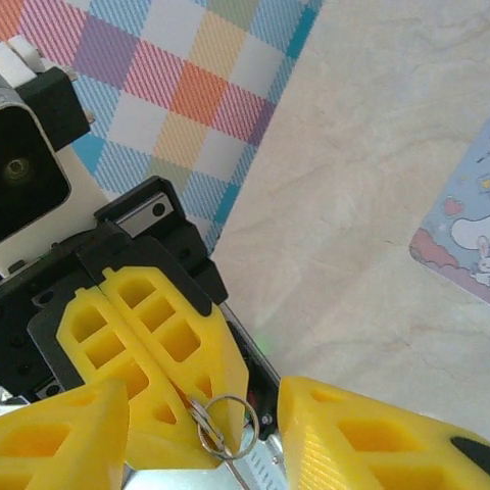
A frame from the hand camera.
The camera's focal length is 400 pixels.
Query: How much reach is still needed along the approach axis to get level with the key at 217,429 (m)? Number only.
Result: 0.005
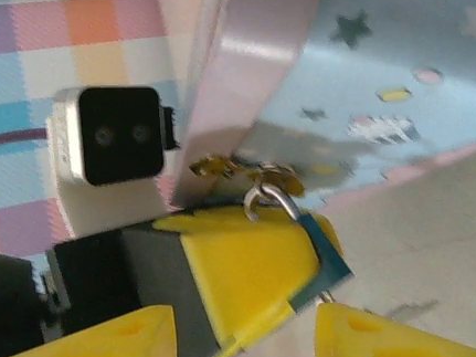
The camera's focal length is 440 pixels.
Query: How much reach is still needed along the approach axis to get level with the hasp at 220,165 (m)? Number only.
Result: 0.054
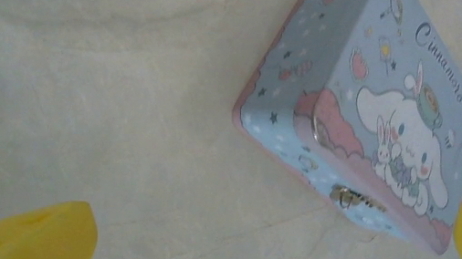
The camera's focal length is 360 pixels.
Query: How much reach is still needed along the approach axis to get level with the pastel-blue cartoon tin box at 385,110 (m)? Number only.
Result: 0.114
